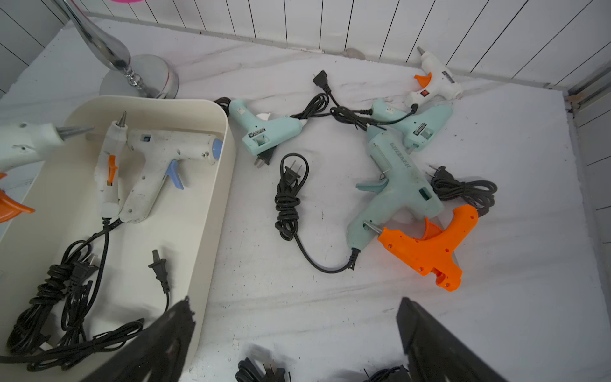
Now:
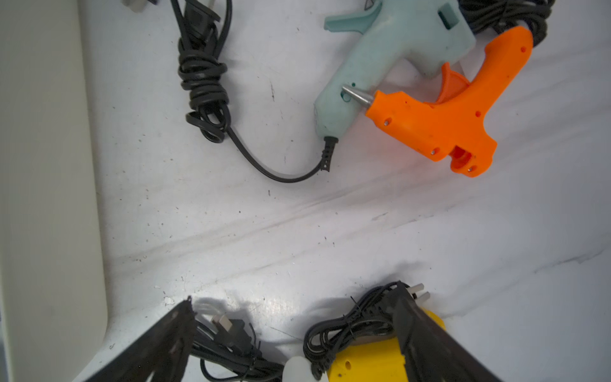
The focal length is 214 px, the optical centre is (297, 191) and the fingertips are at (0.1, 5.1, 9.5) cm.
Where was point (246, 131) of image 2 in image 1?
[304, 236]
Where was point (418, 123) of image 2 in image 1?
[408, 250]
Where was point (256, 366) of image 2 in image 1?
out of view
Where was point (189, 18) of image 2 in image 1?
[286, 176]
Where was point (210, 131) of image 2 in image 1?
[285, 233]
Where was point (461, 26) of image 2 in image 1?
[434, 199]
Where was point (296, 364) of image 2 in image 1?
out of view
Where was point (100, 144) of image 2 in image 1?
[223, 230]
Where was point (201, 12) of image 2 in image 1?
[292, 174]
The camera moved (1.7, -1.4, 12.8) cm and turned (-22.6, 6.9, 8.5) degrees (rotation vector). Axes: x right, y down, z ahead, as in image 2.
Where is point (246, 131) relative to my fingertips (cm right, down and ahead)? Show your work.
In image 1: (304, 236)
Lens distortion: small
Without the rotation = (304, 236) rotated by (22.6, -6.9, -8.5) degrees = (278, 151)
Disparity in x = 278 - 246 = 32 px
Pixels from centre = 278 - 297 = -19 px
Depth = (focal length * move right - pixels from centre * move ahead) / disparity = (214 * 1.7 - (-19) * 12.8) / 32 = (363.8 - (-243.2)) / 32 = 607 / 32 = 19.0 cm
Right of the camera ≈ -4.6 cm
Down from the camera ≈ -4.9 cm
Offset = (right, down, depth) - fingertips = (-4.6, -4.9, 19.0) - (0.1, 5.1, 9.5) = (-4.7, -10.0, 9.5) cm
Would the fingertips close on that exact spot? no
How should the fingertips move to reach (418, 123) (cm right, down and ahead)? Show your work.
In image 1: (408, 250)
Lens distortion: small
Without the rotation = (408, 250) rotated by (22.6, -6.9, -8.5) degrees = (376, 149)
Disparity in x = 376 - 418 = -42 px
Pixels from centre = 376 - 297 = 79 px
Depth = (focal length * move right - pixels from centre * move ahead) / disparity = (214 * 1.7 - 79 * 12.8) / (-42) = (363.8 - 1011.2) / (-42) = -647.4 / (-42) = 15.4 cm
Right of the camera ≈ 8.7 cm
Down from the camera ≈ -4.5 cm
Offset = (right, down, depth) - fingertips = (8.7, -4.5, 15.4) - (0.1, 5.1, 9.5) = (8.6, -9.6, 5.9) cm
Would the fingertips close on that exact spot? no
